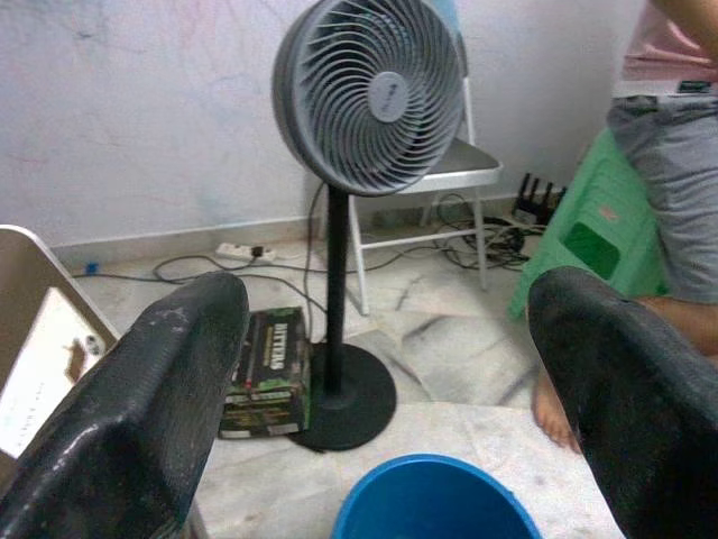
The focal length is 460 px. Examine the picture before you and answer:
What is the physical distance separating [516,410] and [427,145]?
2.211ft

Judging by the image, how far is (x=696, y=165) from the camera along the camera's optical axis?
0.737m

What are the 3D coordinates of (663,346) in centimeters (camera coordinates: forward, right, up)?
(6.4, 4.3, -1.1)

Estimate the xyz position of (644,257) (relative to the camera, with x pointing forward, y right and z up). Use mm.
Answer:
(884, 548, 24)

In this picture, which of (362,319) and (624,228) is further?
(362,319)

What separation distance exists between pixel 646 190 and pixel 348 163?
23.02 inches

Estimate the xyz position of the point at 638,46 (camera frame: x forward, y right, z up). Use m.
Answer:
(0.849, 0.516, 0.417)

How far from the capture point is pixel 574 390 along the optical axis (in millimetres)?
83

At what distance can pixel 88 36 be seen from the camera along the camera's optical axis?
1026 millimetres

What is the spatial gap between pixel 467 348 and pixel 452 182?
0.419m

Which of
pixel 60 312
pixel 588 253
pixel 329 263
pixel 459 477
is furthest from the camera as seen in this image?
pixel 588 253

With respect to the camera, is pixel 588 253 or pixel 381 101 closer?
pixel 381 101

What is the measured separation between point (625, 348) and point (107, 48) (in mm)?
1278

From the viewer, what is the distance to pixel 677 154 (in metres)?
0.761

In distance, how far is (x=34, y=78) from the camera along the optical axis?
40.44 inches

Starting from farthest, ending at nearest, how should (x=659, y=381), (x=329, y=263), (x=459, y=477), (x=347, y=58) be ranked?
(x=329, y=263) → (x=459, y=477) → (x=347, y=58) → (x=659, y=381)

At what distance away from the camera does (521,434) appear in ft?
3.209

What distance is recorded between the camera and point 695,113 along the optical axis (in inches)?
29.45

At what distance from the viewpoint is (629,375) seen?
0.218 feet

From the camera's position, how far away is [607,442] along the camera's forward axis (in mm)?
73

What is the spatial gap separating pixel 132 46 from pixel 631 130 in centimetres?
109.5

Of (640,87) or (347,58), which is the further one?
(640,87)

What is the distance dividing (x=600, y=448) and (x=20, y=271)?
0.269 metres
